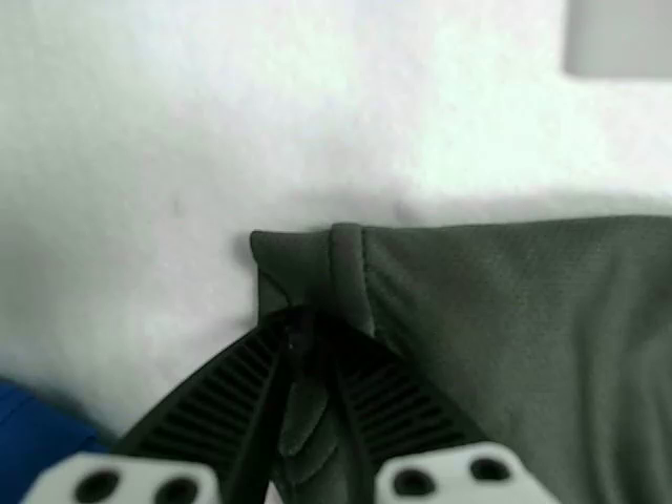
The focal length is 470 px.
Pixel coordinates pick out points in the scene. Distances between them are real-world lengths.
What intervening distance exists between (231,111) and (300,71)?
0.021 meters

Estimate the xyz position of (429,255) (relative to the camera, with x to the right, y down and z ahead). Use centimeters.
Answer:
(2.6, 0.1, 13.1)

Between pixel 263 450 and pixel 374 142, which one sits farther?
pixel 374 142

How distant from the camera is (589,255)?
0.426ft

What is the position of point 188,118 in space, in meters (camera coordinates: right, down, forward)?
(-0.038, -0.034, 0.123)

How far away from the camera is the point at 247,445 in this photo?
0.085 meters

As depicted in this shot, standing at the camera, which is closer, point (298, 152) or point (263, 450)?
point (263, 450)

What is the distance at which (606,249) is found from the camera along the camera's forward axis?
12.9 cm

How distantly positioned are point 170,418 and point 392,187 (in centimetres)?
7.8

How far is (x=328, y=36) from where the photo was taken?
0.380 feet

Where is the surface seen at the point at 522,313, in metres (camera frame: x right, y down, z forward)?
(0.051, 0.017, 0.131)

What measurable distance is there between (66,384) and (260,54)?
119mm

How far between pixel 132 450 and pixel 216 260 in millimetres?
63

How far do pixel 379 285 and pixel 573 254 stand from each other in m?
0.053

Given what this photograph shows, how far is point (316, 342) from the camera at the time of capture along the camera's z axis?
0.121 m

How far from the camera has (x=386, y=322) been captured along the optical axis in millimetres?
136

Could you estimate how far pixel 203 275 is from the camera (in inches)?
5.45

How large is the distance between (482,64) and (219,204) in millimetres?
77

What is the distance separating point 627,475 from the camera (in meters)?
0.159

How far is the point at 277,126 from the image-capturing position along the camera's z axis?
124 mm

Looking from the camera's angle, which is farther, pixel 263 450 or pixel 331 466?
pixel 331 466
